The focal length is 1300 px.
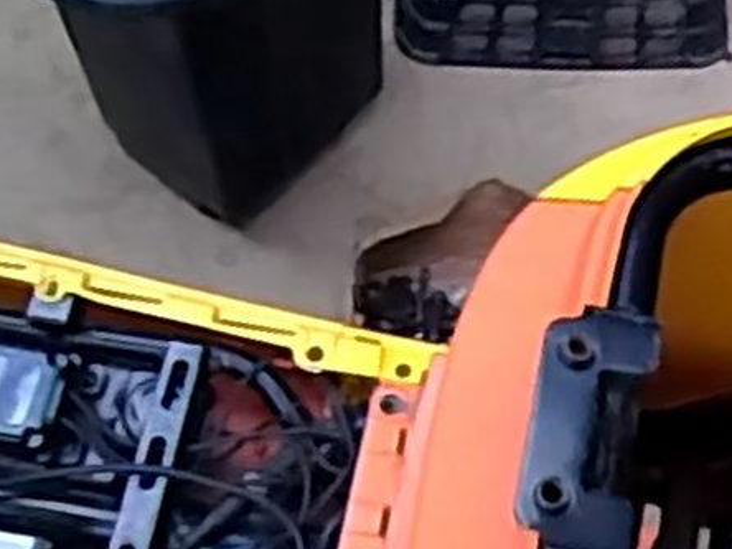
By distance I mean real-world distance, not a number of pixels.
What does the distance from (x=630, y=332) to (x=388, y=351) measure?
1.182ft

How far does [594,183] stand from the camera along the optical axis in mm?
426

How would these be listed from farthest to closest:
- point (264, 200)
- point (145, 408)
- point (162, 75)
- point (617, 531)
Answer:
point (264, 200)
point (162, 75)
point (145, 408)
point (617, 531)

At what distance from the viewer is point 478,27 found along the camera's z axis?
3.874 feet

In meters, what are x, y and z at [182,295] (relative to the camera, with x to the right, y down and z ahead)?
(-0.105, 0.012, 0.759)

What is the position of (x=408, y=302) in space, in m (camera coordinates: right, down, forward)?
(0.034, 0.022, 1.053)

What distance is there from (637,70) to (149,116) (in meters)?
0.47

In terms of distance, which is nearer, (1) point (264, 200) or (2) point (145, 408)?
(2) point (145, 408)

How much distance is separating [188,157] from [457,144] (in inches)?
9.77

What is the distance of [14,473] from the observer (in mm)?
764

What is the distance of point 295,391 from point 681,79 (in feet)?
1.92

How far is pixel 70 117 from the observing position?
3.916 feet

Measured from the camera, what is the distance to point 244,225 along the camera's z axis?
3.611 ft

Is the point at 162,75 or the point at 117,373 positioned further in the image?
the point at 162,75

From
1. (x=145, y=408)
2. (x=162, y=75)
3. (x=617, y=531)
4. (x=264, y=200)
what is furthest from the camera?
(x=264, y=200)

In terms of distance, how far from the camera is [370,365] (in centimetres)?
72.8

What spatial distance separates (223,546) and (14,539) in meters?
0.11

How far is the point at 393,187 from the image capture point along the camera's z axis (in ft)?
3.69

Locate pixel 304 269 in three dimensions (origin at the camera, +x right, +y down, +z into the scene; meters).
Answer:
(-0.051, -0.004, 1.094)

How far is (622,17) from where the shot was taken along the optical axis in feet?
3.81

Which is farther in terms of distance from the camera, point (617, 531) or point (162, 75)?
point (162, 75)

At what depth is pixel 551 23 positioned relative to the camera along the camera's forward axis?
1171 millimetres

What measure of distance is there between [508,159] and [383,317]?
190 millimetres
